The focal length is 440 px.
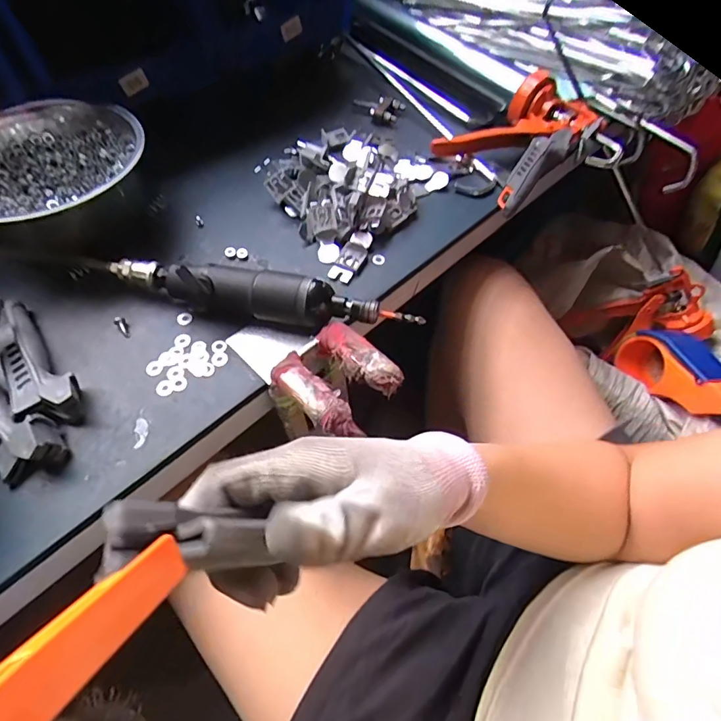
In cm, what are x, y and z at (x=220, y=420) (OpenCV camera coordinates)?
(-10.7, 4.5, 33.3)

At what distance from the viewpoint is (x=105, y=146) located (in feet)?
1.49

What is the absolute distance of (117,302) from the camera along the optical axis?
394mm

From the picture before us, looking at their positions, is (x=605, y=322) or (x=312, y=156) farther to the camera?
(x=605, y=322)

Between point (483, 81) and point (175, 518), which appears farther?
point (483, 81)

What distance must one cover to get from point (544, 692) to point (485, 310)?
0.37m

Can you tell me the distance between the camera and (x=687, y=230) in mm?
822

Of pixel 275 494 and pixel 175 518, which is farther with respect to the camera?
pixel 275 494

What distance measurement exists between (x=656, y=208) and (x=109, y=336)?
883 millimetres

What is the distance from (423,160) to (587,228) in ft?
1.24

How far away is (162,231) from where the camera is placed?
43.3 cm

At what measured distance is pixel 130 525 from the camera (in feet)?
0.46

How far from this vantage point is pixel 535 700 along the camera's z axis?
0.27m

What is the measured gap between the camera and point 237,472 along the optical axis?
17.9 cm

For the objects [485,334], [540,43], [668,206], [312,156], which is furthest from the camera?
[668,206]

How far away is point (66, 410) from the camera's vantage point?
1.049 feet

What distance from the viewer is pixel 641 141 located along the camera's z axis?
58.3 centimetres

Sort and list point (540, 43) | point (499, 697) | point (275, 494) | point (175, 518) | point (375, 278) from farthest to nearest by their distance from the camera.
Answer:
point (540, 43), point (375, 278), point (499, 697), point (275, 494), point (175, 518)

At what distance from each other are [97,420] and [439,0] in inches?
28.90

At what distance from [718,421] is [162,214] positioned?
0.67 meters

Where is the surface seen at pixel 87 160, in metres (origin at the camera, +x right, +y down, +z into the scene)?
(-0.286, -0.209, 0.457)

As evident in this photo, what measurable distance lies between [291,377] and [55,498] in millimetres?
177

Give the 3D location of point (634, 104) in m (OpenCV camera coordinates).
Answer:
(0.370, -0.346, 0.590)
